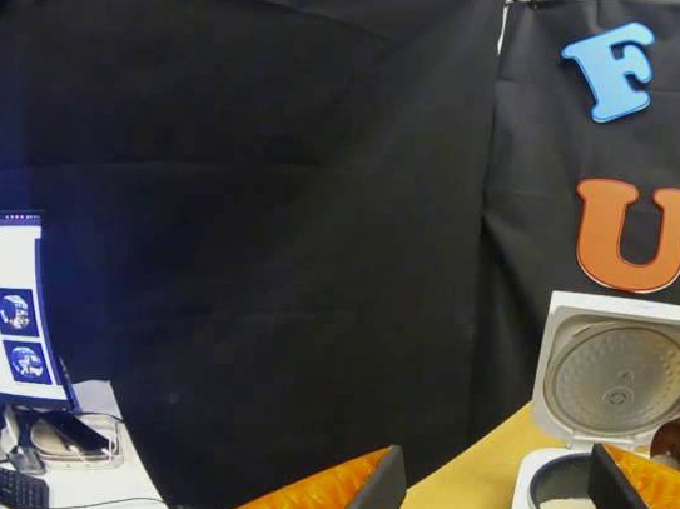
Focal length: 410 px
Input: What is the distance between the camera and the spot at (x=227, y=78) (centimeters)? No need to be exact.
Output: Around 67 cm
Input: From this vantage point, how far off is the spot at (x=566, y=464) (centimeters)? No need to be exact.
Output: Around 37 cm
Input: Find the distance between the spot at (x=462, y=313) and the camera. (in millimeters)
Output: Around 959 mm
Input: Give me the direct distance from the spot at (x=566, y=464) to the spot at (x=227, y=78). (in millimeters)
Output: Around 880 mm
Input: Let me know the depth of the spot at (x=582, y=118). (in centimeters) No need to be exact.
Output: Around 83 cm
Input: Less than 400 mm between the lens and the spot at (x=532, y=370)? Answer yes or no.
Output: No
